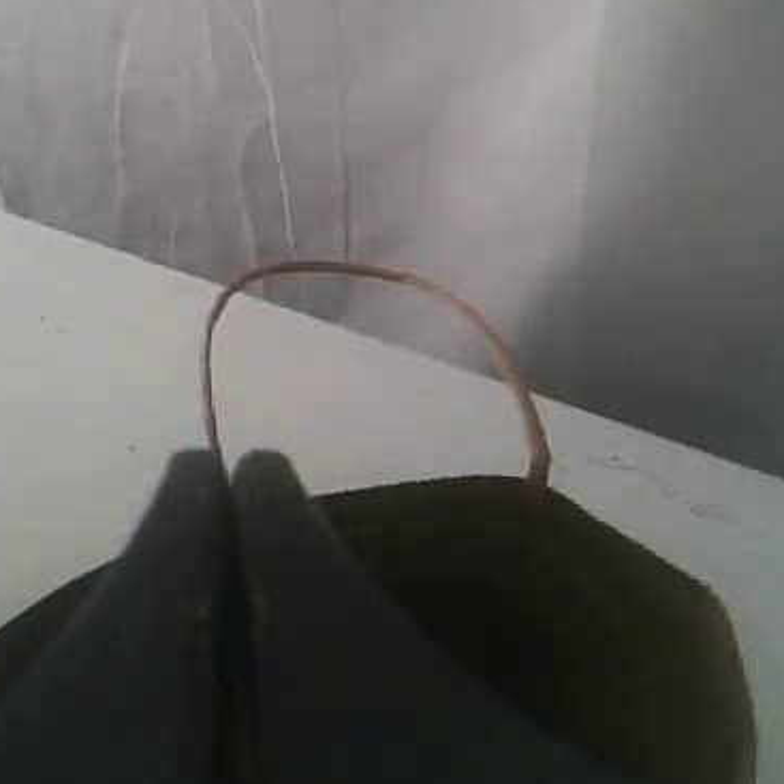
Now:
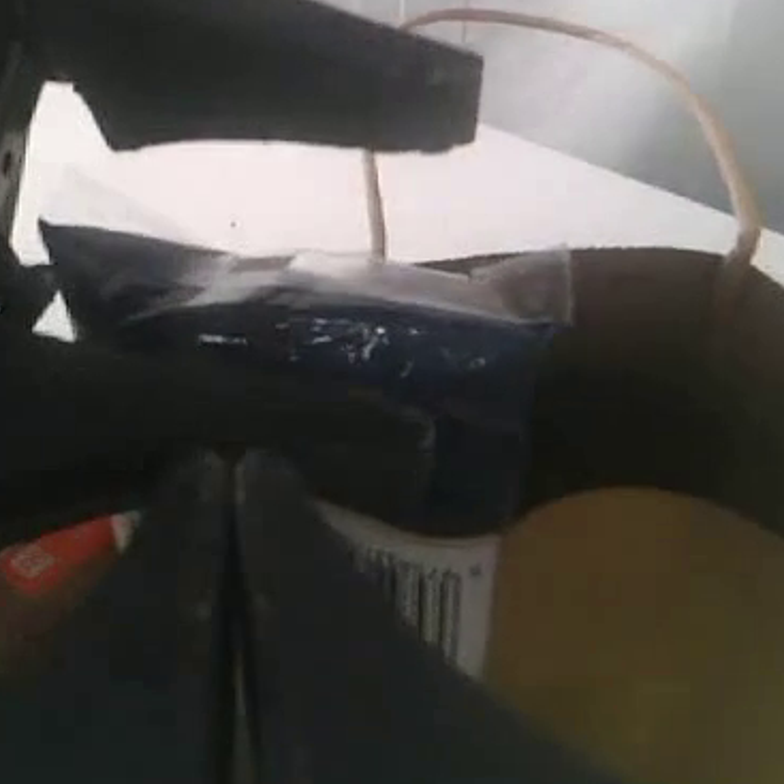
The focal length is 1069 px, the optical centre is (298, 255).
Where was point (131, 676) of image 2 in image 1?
on the gripper
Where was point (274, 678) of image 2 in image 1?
on the gripper
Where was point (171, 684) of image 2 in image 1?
on the gripper
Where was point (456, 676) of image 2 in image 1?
on the gripper
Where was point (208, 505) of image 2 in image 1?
on the gripper
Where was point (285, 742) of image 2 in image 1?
on the gripper
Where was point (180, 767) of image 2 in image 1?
on the gripper
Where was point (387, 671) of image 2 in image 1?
on the gripper
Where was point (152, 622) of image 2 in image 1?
on the gripper
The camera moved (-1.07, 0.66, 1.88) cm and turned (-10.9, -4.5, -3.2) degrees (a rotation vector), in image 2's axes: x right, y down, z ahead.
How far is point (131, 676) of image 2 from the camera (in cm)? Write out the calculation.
Same point in image 1: it moves with the camera, so can't triangulate
Estimated depth ≈ 7.5 cm
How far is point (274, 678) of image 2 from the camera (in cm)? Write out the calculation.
Same point in image 1: it moves with the camera, so can't triangulate
Estimated depth ≈ 7.5 cm
